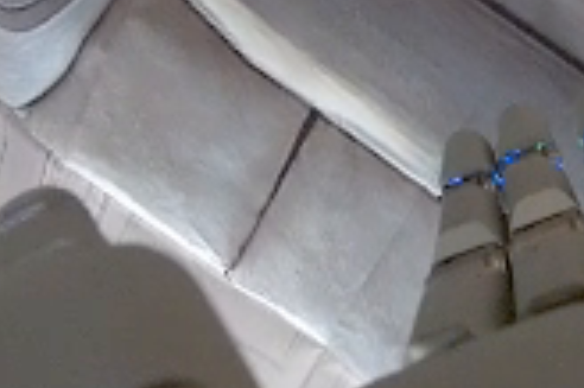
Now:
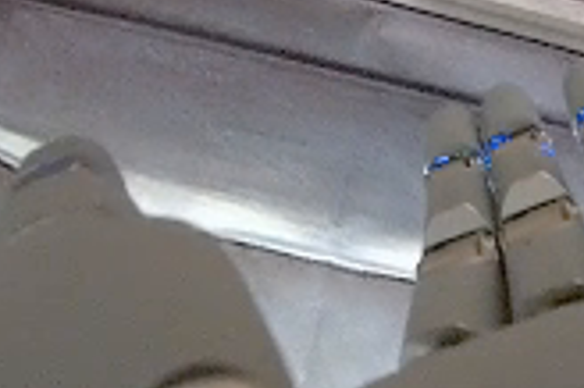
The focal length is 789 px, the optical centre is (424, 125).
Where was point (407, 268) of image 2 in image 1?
hidden
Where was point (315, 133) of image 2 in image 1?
[453, 61]
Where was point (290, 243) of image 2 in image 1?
[392, 153]
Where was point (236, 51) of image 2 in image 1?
out of view
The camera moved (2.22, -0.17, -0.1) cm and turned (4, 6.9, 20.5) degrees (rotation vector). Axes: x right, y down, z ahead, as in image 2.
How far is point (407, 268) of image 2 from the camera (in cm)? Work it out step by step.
Match in image 1: hidden, so can't triangulate
Depth: about 54.6 cm
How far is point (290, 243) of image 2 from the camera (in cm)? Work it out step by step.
Match in image 1: (392, 153)
Lens distortion: small, but non-square pixels can throw off triangulation
Depth: about 53.7 cm
